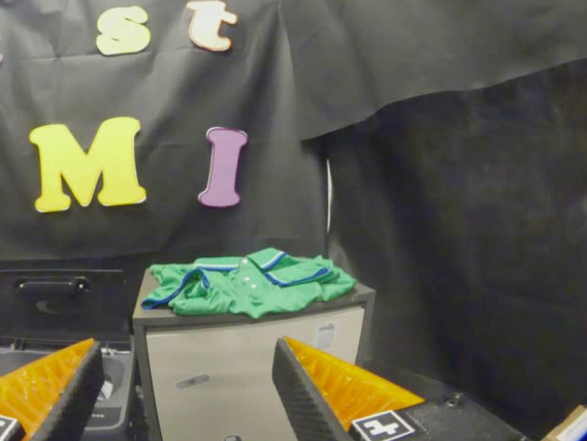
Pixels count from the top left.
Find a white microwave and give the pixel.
White microwave not found

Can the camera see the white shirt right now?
No

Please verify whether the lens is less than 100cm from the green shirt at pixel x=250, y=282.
Yes

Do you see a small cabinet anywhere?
Yes

